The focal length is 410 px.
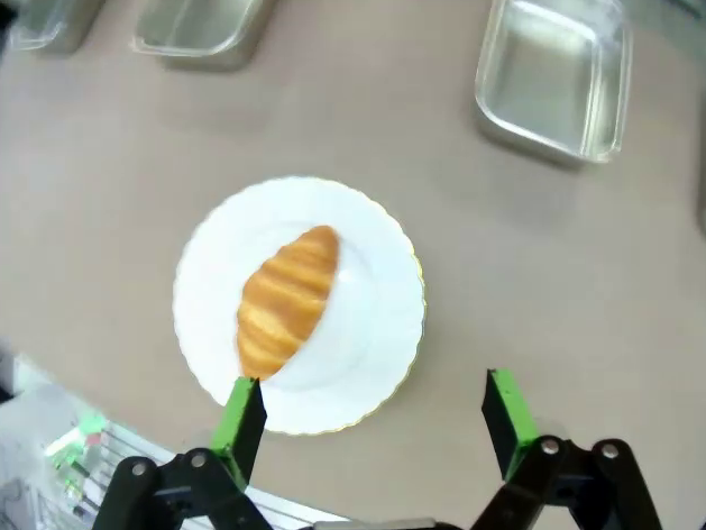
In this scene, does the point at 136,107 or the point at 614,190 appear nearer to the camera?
the point at 614,190

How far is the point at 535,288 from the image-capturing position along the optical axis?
12.98 inches

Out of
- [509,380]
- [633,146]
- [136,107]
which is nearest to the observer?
[509,380]

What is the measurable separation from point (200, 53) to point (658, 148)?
1.473ft

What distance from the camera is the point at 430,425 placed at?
1.112 feet

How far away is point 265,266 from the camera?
0.322 metres

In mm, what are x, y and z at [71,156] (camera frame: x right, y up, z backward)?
(-328, 128, -381)

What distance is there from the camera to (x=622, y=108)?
270mm

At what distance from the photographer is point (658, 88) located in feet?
1.024

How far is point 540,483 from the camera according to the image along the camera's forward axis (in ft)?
0.256

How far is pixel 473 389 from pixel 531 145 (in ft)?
0.704

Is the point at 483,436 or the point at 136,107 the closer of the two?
the point at 483,436

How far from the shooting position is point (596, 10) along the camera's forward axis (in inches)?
11.33

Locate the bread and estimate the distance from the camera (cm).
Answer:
(289,299), 30.9 cm

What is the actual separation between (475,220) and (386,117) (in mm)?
120

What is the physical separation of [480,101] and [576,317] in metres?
0.205

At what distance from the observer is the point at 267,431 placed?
1.167ft

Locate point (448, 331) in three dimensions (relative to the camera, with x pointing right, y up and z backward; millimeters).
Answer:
(82, -57, -338)
